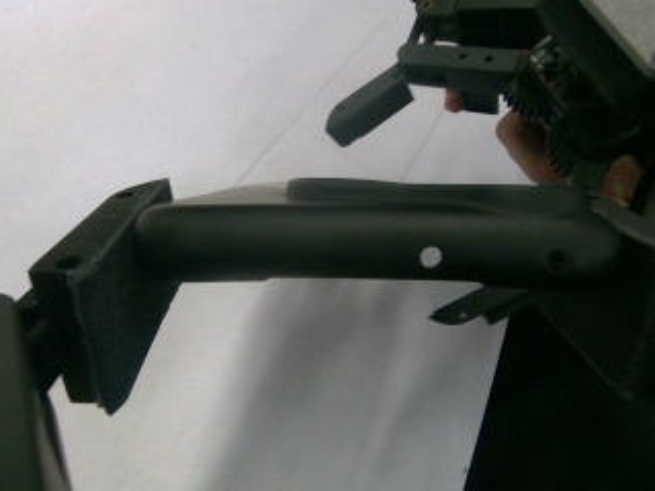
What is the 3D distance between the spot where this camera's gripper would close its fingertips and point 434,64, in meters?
0.11

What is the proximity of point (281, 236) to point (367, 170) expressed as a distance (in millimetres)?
260

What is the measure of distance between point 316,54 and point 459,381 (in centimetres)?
28.4

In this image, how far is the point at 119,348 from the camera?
8.0 cm

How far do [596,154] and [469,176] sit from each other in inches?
8.17

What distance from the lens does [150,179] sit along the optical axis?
0.884 ft

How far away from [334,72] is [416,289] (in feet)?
0.66

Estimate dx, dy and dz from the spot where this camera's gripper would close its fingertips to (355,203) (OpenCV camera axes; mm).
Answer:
(1, -3, -26)

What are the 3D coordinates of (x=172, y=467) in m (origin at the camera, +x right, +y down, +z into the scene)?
(-0.070, 0.101, 0.199)

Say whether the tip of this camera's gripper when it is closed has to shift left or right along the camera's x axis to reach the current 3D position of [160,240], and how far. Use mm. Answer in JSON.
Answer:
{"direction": "left", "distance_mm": 34}

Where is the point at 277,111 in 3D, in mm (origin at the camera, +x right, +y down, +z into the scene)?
(-38, -100, 331)

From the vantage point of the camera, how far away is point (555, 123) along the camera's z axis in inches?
6.49

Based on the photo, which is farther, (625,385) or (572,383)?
(572,383)

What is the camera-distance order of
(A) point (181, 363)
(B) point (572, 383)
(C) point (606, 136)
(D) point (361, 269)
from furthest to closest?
1. (B) point (572, 383)
2. (A) point (181, 363)
3. (C) point (606, 136)
4. (D) point (361, 269)

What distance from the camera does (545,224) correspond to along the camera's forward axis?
0.252ft

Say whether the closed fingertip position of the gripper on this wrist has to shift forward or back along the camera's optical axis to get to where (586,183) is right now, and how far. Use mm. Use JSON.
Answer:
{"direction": "forward", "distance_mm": 49}

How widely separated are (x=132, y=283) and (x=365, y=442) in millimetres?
186

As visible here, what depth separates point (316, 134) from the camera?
0.33 metres

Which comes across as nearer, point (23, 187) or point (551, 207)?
point (551, 207)

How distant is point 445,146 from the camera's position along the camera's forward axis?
1.222 ft

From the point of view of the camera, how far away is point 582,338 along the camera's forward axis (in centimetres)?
8.9

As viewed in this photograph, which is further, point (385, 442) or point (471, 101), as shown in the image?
point (385, 442)

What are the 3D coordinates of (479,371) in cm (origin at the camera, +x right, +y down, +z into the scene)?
(9.4, 7.8, 27.6)

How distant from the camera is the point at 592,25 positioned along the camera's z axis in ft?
0.46

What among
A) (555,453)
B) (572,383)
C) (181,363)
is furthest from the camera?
(572,383)

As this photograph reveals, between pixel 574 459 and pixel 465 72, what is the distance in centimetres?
22.5

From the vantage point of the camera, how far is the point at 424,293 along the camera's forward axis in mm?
291
